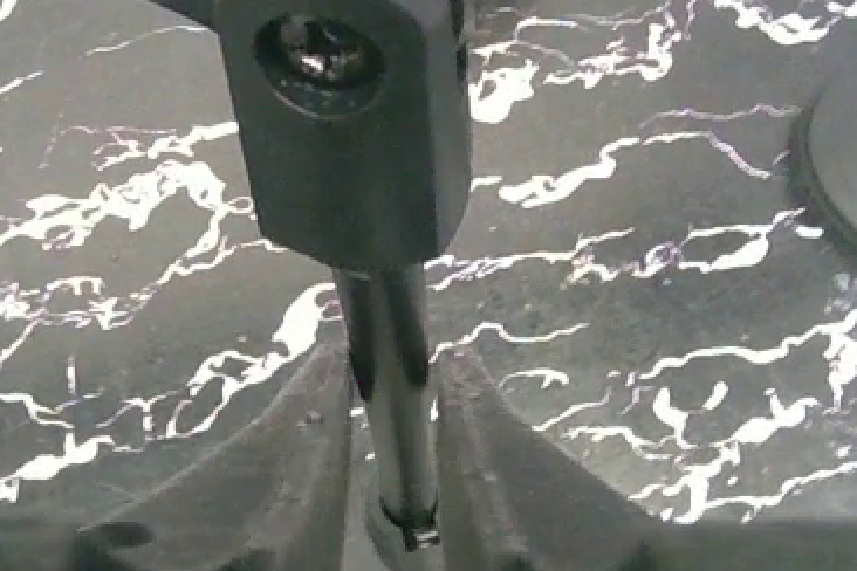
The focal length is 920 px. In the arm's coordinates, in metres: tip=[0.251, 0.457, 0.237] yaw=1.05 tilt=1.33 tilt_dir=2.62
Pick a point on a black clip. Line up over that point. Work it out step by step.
Black clip: pixel (354, 120)
Going straight down, the gripper lands at: (392, 367)
Gap right in the image ≈ -0.002 m
Gap up in the image ≈ 0.000 m
Image right, in the arm's axes = (cos(yaw), sin(yaw)) = (cos(1.05), sin(1.05)) = (0.498, 0.867)
Image up, in the arm's axes = (-sin(yaw), cos(yaw)) = (-0.867, 0.498)
Move = gap right × image right + gap up × image up = -0.002 × (0.498, 0.867) + 0.000 × (-0.867, 0.498) = (-0.001, -0.002) m
Target = tip + move = (0.251, 0.457) + (-0.001, -0.002) = (0.250, 0.455) m
Distance to move = √((-0.001)² + (-0.002)²) = 0.002 m
Lined up to begin with (within 0.02 m)? 0.002 < 0.02, so yes
